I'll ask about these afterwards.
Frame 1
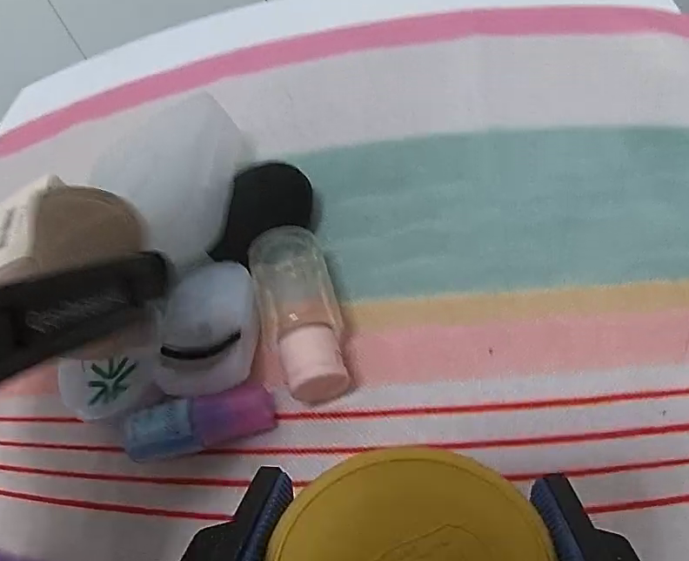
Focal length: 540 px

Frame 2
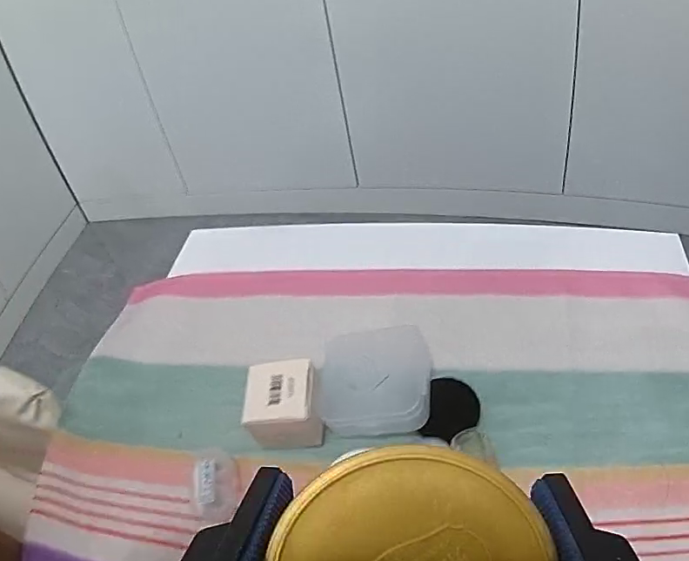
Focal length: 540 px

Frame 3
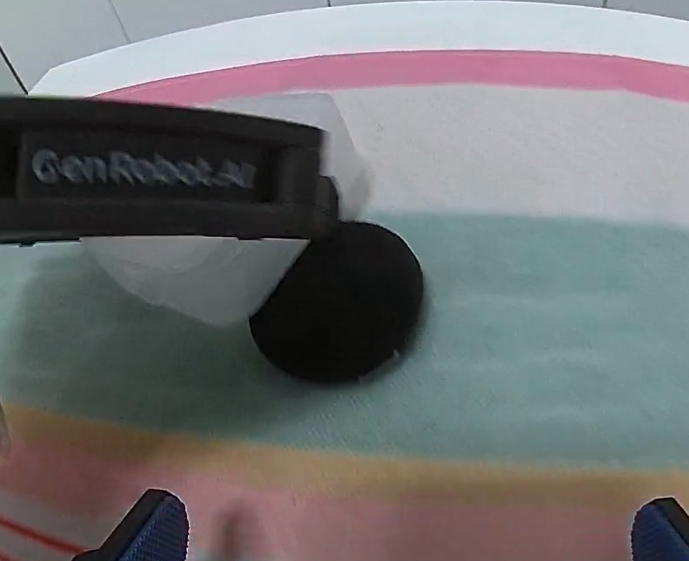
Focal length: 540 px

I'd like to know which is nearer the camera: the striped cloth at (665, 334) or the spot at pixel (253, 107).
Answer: The striped cloth at (665, 334)
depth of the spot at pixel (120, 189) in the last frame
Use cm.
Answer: 7.5 centimeters
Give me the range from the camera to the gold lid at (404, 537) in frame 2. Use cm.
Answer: 8.7 centimeters
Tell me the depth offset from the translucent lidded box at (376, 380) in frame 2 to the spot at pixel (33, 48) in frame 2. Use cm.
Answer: 74.9 centimeters
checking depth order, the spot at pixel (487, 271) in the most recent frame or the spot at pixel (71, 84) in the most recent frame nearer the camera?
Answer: The spot at pixel (487, 271) in the most recent frame
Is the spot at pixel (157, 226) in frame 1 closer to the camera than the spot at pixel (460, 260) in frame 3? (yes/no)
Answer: No
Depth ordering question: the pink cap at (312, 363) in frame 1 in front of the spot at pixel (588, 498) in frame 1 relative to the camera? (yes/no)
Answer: No
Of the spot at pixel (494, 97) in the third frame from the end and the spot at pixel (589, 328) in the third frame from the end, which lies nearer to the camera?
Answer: The spot at pixel (589, 328) in the third frame from the end
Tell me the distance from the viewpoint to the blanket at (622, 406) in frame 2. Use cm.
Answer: 37.0 centimeters
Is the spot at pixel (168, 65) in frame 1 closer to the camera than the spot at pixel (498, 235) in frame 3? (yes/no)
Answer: No
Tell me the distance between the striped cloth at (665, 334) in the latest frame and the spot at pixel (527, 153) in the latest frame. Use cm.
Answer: 8.7 centimeters
